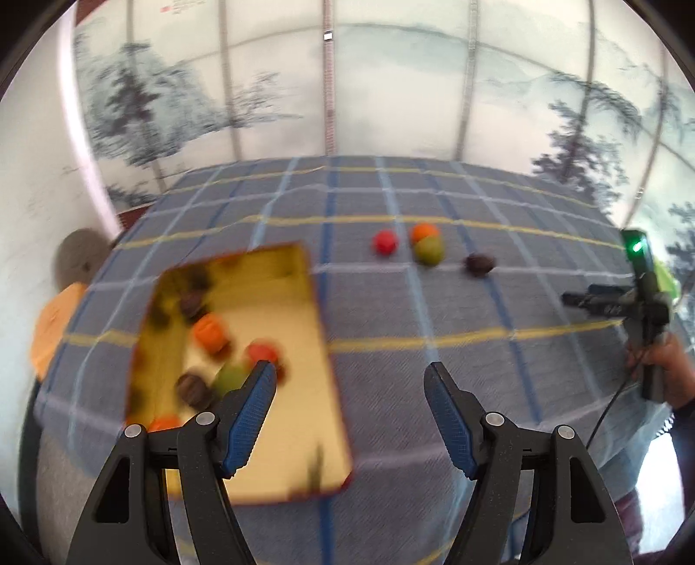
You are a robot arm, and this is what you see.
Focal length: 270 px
The green fruit at (429, 252) or the gold tin at (278, 435): which one is farther away from the camera?
=> The green fruit
Give the 3D distance separating the gold tin at (278, 435) and the dark fruit at (480, 264). Roughly is fine.
=> 29 cm
I'm wondering how far pixel (462, 165) is from the orange fruit at (425, 231). Roughly is fine.
=> 43 cm
For this image, determine the depth of the orange fruit at (425, 231). Roughly is fine.
=> 33 cm
